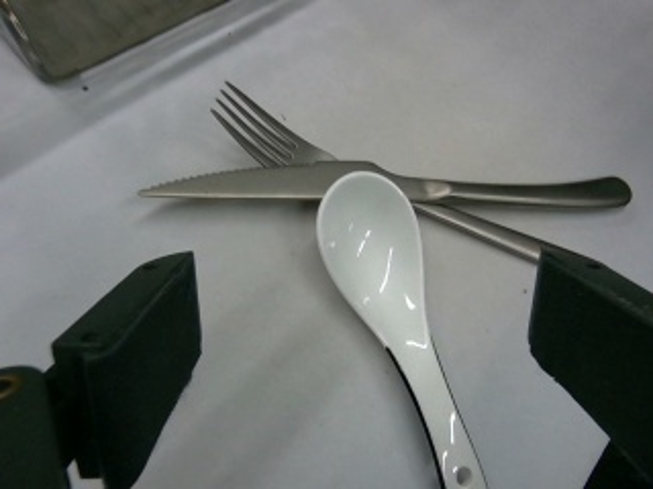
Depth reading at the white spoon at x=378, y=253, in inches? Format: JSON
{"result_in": 6.9}

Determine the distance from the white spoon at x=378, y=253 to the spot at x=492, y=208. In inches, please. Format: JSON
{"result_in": 2.7}

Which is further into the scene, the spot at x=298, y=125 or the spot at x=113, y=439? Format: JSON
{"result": "spot at x=298, y=125"}

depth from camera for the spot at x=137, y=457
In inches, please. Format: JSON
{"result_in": 2.8}

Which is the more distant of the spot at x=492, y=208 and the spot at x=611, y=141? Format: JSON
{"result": "spot at x=611, y=141"}

